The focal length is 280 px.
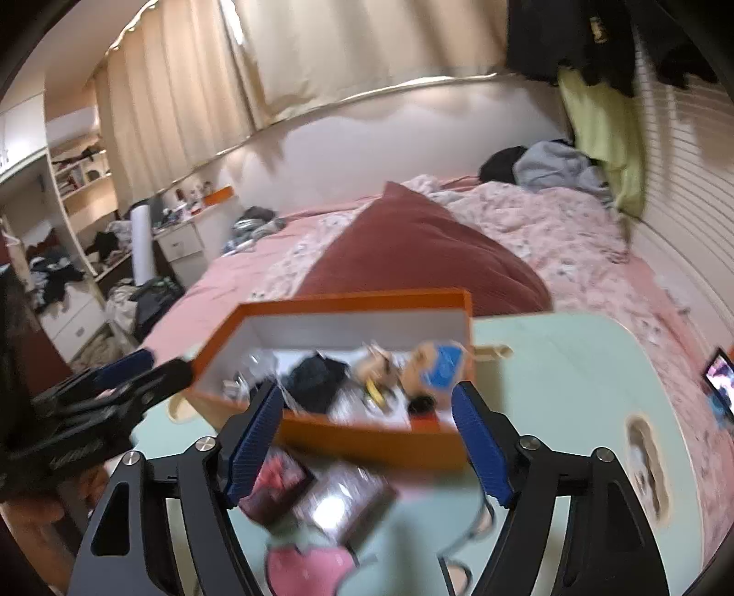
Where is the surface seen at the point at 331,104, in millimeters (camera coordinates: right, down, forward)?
(-170, -995, 1081)

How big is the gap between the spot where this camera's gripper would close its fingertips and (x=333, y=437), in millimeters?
56

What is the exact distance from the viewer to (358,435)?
15.2 centimetres

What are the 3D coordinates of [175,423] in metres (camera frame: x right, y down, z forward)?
(-0.222, 0.129, 0.255)

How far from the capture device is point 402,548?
0.429 feet

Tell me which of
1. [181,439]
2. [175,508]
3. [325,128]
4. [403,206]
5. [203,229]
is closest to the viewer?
[175,508]

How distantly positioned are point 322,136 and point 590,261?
128.2 centimetres

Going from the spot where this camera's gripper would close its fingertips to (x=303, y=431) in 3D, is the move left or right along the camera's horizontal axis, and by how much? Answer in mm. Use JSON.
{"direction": "left", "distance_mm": 42}

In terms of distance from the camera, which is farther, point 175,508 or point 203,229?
point 203,229

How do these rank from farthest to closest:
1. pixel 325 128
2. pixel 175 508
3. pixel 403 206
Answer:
pixel 325 128 → pixel 403 206 → pixel 175 508

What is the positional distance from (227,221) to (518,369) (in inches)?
65.47

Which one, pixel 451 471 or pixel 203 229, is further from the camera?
pixel 203 229

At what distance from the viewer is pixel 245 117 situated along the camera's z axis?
1.09m

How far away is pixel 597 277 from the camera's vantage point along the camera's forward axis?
469 millimetres

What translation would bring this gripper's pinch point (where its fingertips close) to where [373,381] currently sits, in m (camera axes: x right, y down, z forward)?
(0.004, 0.021, 0.101)

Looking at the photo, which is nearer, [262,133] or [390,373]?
[390,373]

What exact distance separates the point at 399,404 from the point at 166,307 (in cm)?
181.3

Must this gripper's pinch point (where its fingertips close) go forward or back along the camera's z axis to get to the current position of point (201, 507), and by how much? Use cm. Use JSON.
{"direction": "back", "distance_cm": 8.3}

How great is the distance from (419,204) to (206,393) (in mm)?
385

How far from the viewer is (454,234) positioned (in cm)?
36.0

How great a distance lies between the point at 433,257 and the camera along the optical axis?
12.57 inches

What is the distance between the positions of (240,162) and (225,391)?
158.8 centimetres

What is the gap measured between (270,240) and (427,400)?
4.460 ft

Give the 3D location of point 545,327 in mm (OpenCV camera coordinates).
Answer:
(185, 16, 251)

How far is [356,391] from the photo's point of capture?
0.777 feet

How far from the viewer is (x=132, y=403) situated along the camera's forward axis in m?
0.10

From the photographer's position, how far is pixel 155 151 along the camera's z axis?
129.1cm
